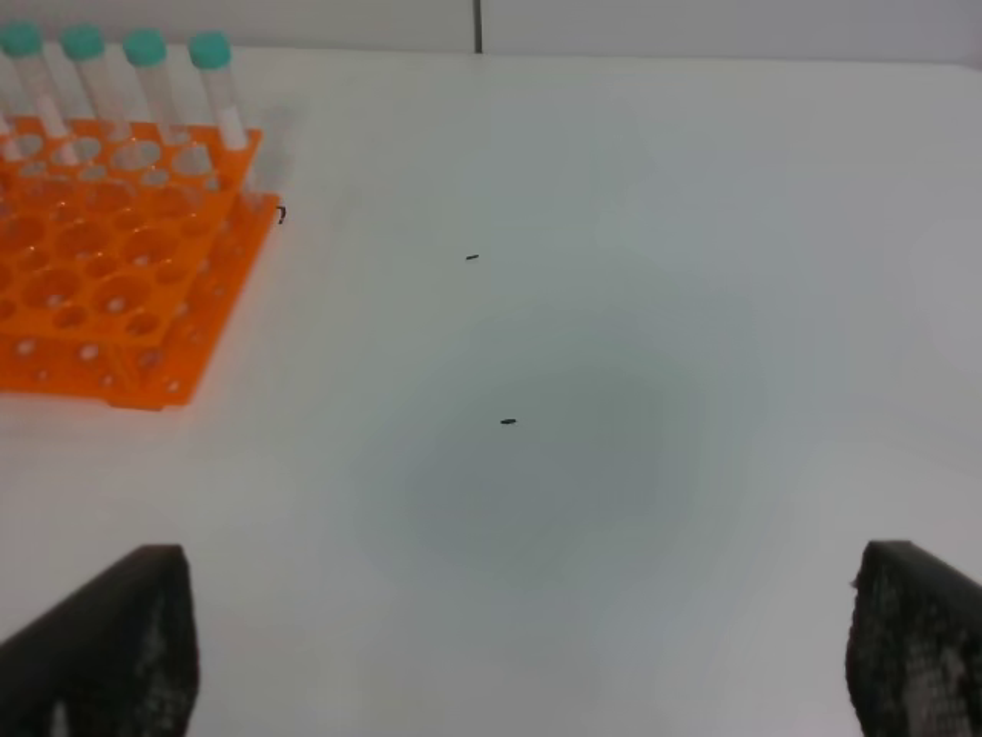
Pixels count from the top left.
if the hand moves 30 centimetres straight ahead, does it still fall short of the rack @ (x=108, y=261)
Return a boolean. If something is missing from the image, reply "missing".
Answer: True
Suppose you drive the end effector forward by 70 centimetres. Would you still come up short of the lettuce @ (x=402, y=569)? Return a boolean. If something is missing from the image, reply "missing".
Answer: missing
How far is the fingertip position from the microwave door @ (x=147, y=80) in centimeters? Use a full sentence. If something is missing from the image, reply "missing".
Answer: missing
